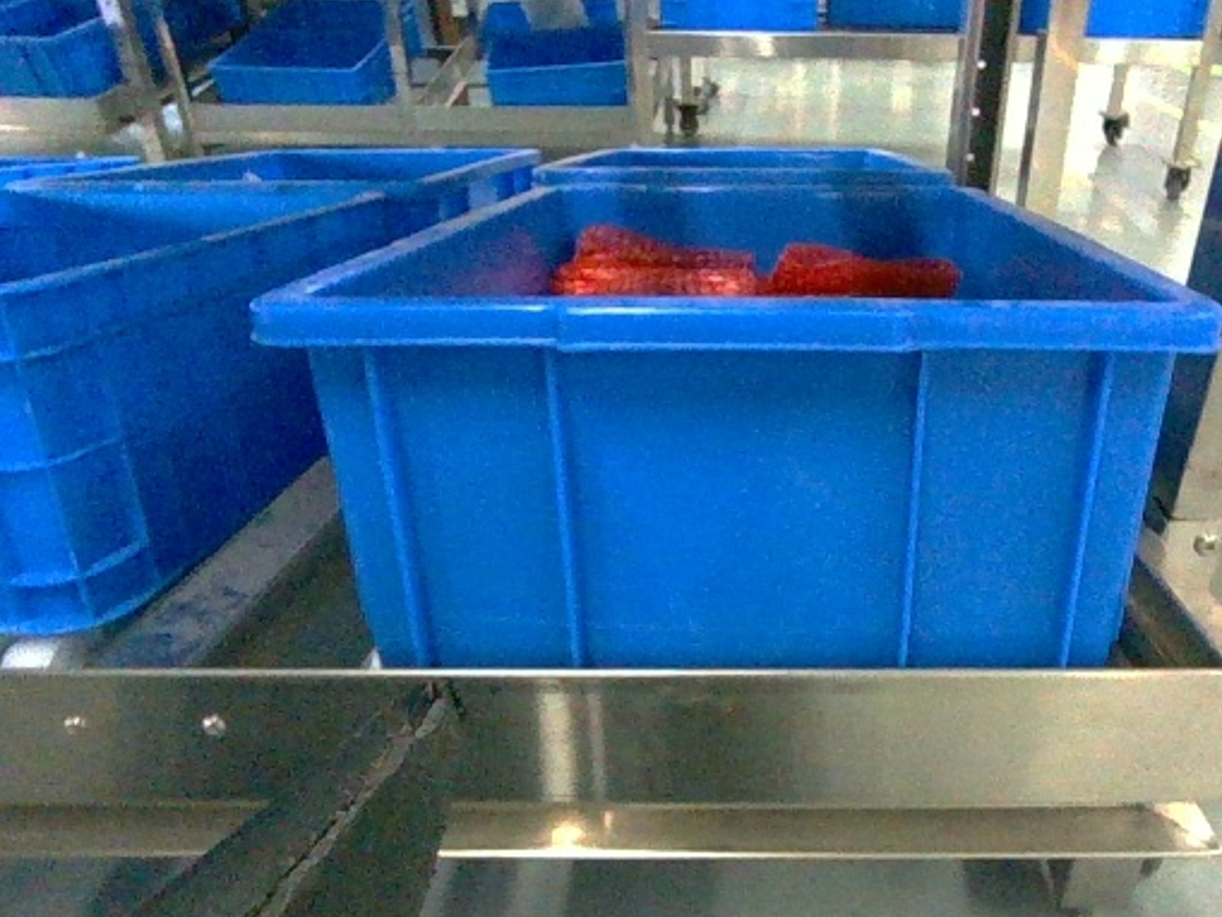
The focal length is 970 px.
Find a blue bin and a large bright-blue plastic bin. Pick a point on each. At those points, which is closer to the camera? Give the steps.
Blue bin: pixel (140, 428), depth ≈ 45.9 cm
Large bright-blue plastic bin: pixel (586, 481), depth ≈ 36.2 cm
Comparison: 36.2 < 45.9
Closer to the camera: large bright-blue plastic bin
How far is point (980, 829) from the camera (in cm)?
42.2
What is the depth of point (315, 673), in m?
0.383
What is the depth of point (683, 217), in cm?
78.6
